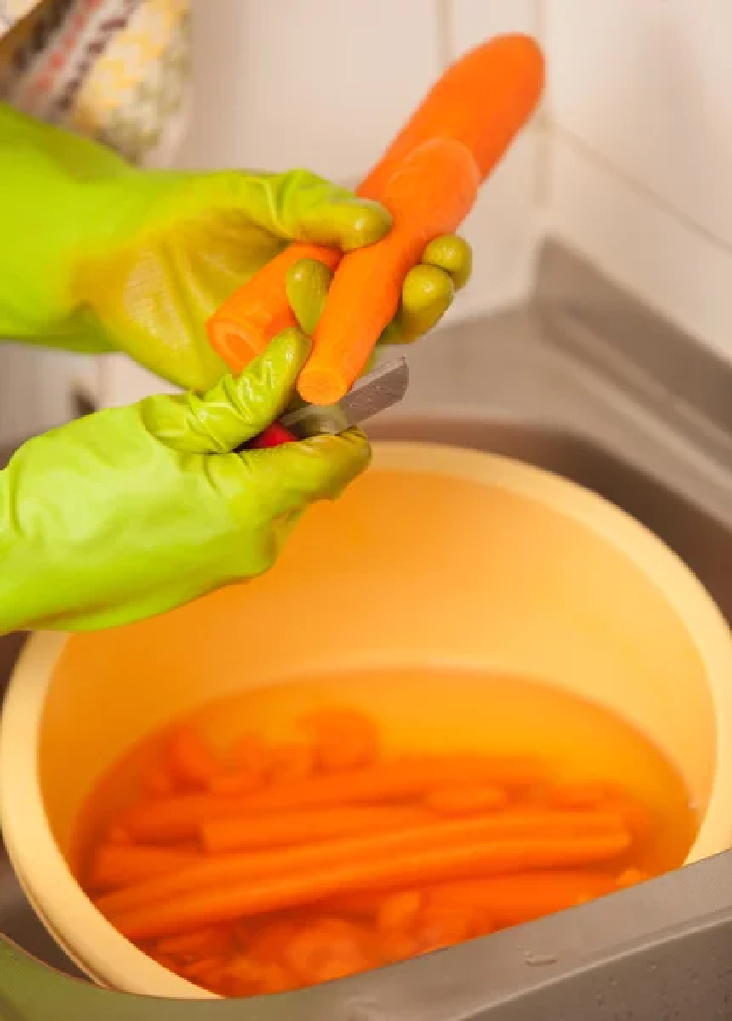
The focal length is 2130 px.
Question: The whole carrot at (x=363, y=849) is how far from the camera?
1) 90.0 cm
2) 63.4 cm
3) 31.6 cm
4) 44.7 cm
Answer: 1

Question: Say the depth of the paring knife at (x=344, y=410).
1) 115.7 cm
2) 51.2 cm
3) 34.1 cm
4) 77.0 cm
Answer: 4

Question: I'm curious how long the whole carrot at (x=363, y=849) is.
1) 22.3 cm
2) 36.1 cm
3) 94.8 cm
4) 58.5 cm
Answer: 1

